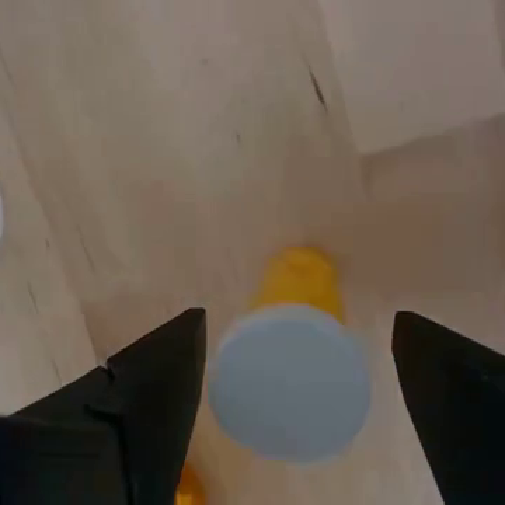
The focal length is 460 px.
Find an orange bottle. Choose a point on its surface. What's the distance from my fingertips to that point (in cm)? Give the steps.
Where the fingertips would meet: at (308, 336), depth: about 11.0 cm
Orange bottle: at (286, 368), depth: about 7.7 cm
Ahead = object depth - fingertip depth = 7.7 - 11.0 = -3.3 cm
Right of the fingertips: about -0.7 cm
Down from the fingertips: about 0.0 cm
Straight-line distance = sqrt(ahead^2 + right^2 + down^2) = sqrt((-3.3)^2 + (-0.7)^2 + 0.0^2) = 3.4 cm
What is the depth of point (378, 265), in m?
0.13
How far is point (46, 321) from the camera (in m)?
0.14
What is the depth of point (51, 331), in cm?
14.4
